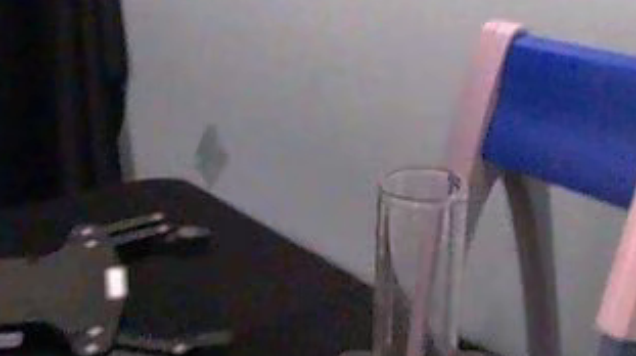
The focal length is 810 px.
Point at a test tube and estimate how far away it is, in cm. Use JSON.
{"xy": [420, 203], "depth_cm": 13.0}
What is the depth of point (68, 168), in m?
1.011
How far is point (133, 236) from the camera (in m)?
0.459
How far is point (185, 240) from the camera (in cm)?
47.0
